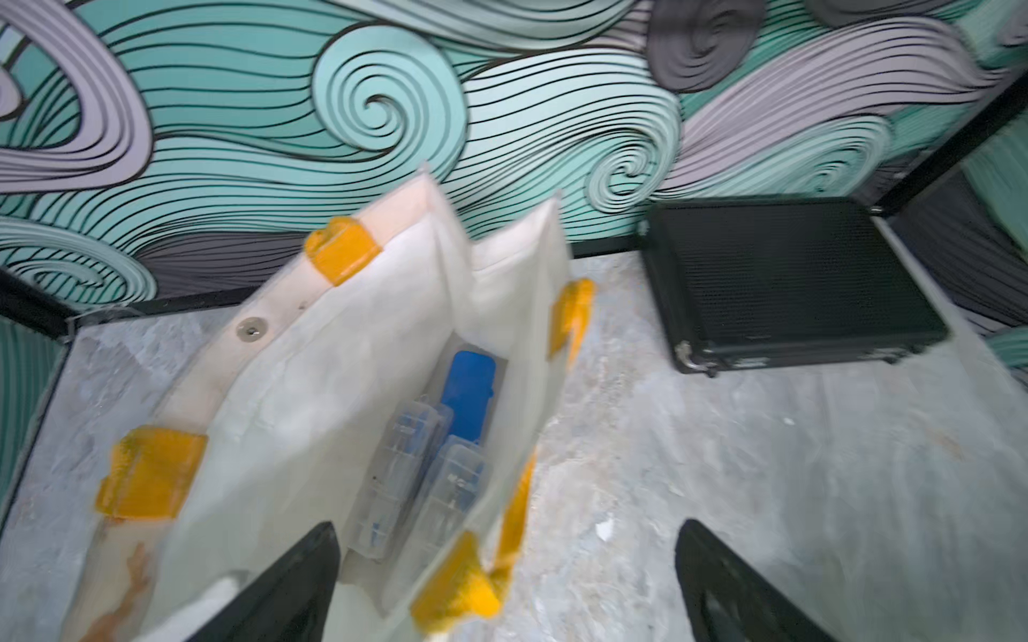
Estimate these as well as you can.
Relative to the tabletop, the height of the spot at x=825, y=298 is 0.065m.
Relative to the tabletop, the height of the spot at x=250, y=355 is 0.191m.
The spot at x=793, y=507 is 0.000m above the tabletop.
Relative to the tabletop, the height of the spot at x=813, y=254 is 0.066m.
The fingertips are 0.283m off the tabletop.
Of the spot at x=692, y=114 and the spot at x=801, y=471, the spot at x=801, y=471 is lower.
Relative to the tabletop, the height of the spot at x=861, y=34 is 0.217m.
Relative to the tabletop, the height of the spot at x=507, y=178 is 0.100m.
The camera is 0.391m above the tabletop.
